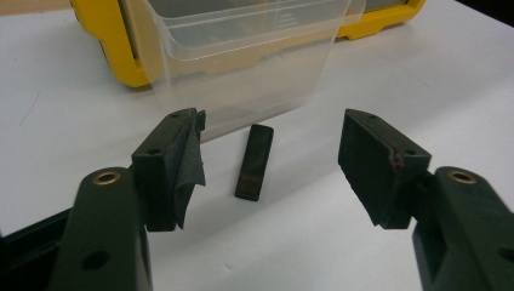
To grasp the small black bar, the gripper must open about 0.017 meters.
